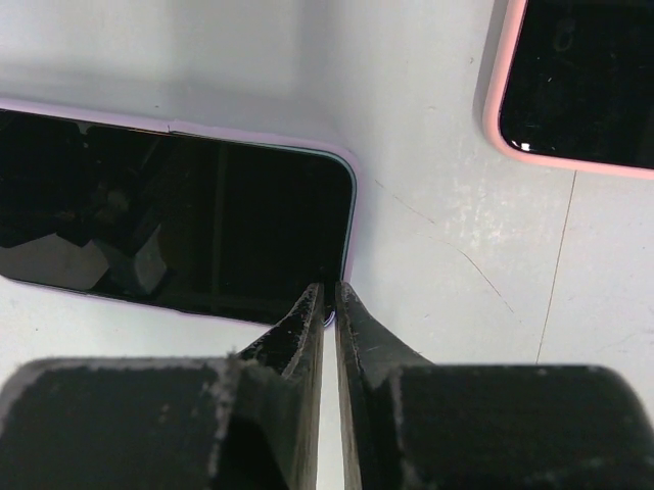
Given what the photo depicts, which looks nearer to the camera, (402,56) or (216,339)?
(402,56)

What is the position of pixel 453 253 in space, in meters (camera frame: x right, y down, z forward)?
(0.047, 0.004, 0.155)

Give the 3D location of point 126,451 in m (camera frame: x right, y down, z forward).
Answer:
(-0.016, 0.016, 0.031)

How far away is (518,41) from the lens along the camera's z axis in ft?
0.396

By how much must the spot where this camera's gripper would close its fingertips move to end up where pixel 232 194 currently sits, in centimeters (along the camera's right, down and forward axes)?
(-3.5, -3.5, 0.0)

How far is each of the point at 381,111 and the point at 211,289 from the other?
0.316ft

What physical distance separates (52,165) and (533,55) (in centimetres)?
17.3

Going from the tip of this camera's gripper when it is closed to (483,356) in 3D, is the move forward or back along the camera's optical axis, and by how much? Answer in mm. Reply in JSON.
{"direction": "forward", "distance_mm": 20}

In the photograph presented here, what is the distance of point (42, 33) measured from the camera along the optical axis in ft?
0.493

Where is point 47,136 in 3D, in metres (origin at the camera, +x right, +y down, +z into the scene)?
(-0.106, -0.040, 0.149)

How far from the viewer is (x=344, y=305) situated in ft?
0.389

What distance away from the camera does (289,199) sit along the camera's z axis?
0.485 ft

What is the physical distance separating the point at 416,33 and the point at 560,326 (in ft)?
0.410

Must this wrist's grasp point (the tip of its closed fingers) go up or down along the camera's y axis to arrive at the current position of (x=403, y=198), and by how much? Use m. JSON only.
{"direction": "up", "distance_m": 0.034}

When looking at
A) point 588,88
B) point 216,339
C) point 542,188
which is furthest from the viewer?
point 216,339

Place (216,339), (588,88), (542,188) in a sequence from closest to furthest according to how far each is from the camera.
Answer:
(588,88)
(542,188)
(216,339)

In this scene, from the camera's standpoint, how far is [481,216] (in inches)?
5.90

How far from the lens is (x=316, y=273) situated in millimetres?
157

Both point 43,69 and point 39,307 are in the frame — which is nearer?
point 43,69

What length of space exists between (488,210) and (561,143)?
0.107 feet

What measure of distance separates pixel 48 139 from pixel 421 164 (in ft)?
0.456

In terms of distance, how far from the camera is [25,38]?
5.97 inches

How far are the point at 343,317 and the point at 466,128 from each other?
0.080 m

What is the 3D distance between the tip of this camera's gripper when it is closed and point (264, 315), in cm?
3.4

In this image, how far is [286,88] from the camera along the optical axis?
0.142 metres

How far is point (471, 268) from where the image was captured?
0.157m

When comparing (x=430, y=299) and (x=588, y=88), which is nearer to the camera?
(x=588, y=88)
